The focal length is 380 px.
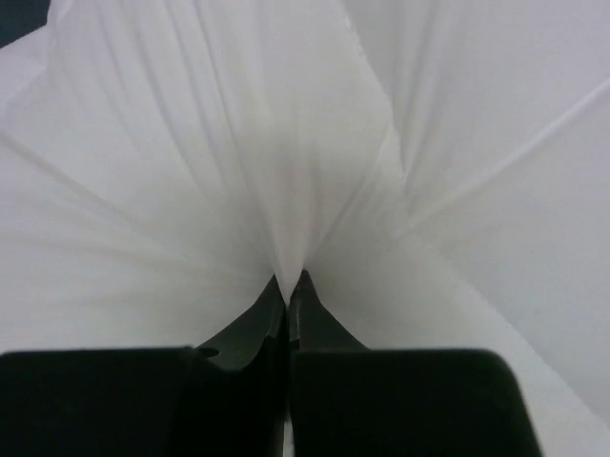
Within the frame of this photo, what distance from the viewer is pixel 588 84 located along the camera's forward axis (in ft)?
0.565

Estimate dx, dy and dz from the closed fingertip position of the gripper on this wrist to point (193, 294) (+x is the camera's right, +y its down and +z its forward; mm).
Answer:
(-49, 11, 30)

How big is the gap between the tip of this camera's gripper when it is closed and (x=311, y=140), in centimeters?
6.6

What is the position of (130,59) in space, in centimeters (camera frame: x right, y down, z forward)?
(-8.6, -8.4, 18.1)

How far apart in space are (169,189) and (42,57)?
0.096 metres

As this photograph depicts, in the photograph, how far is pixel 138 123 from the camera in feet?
0.599

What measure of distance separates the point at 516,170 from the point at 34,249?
0.237m

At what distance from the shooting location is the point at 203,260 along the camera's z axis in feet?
0.595

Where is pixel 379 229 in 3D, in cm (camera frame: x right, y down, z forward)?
(3.4, -0.1, 17.4)

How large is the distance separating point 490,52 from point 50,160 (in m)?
0.220

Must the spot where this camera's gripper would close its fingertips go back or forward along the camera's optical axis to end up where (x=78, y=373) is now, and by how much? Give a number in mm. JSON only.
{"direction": "back", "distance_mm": 117}

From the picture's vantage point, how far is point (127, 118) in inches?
7.21

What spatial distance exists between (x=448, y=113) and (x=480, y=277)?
0.257ft

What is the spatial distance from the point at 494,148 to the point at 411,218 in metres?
0.052

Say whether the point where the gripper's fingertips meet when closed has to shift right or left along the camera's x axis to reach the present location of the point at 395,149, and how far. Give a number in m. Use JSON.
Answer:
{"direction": "right", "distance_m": 0.045}

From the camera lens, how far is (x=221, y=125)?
0.177 m

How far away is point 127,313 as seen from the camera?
6.95 inches

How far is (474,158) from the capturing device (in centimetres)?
17.6

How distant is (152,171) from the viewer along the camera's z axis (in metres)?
0.182

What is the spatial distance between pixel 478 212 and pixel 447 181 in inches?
0.84

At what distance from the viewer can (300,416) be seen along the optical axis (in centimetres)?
3.1

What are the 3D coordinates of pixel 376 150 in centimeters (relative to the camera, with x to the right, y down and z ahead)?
(3.1, -3.6, 17.1)
